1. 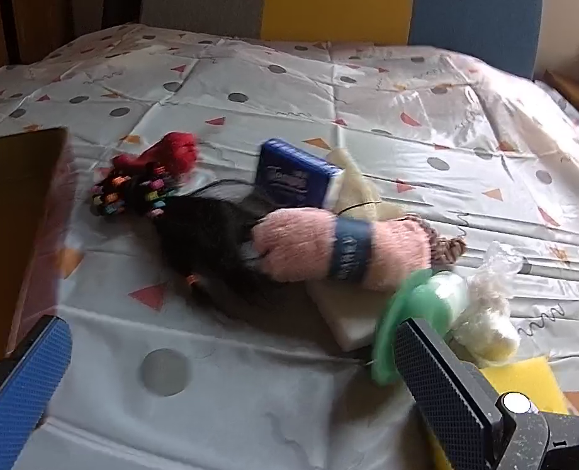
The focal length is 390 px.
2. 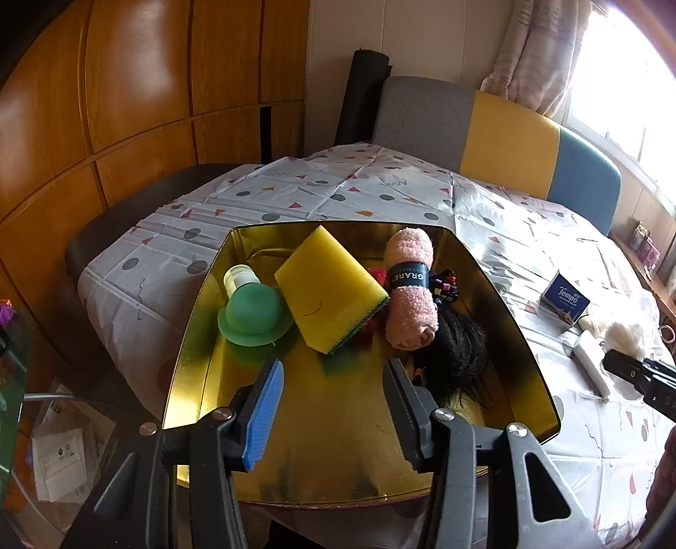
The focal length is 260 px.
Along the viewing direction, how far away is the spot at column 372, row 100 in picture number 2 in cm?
Approx. 89.8 cm

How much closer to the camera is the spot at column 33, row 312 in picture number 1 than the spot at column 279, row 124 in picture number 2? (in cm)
88.0 cm

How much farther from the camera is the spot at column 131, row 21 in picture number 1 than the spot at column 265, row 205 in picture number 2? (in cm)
54.1 cm

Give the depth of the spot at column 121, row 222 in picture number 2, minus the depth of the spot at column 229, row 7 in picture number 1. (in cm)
-46.0 cm

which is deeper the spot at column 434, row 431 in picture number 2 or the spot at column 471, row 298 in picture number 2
The spot at column 471, row 298 in picture number 2

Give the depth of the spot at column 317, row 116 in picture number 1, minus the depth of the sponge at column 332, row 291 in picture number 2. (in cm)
33.8 cm

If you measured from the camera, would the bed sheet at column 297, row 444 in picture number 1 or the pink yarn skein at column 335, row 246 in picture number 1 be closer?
The bed sheet

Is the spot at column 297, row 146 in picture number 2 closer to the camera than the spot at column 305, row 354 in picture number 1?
No

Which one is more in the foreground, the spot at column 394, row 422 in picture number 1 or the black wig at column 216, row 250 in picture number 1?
The spot at column 394, row 422 in picture number 1

